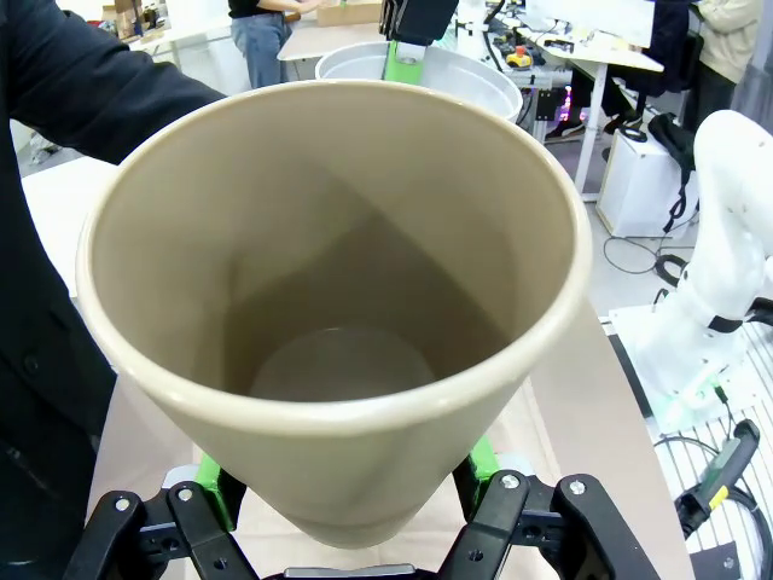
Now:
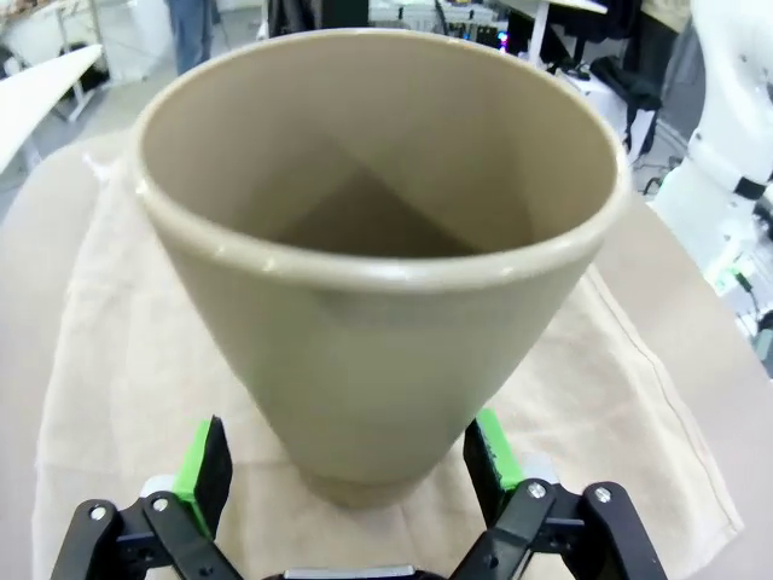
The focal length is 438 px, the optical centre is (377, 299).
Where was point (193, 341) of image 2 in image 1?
hidden
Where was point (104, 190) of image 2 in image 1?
hidden
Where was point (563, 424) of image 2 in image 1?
hidden
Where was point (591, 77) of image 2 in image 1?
[648, 138]
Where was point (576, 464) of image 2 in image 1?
hidden
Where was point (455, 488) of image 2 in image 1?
[408, 553]
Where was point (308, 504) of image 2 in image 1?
[329, 551]
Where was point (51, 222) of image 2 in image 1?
hidden
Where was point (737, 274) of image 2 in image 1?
[716, 387]
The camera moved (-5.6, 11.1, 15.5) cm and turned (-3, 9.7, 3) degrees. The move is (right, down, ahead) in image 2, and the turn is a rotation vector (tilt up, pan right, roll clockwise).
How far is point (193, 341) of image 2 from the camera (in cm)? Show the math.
Match in image 1: hidden, so can't triangulate
Depth ≈ 23.0 cm
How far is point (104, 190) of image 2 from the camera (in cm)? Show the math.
Match in image 1: hidden, so can't triangulate
Depth ≈ 32.7 cm
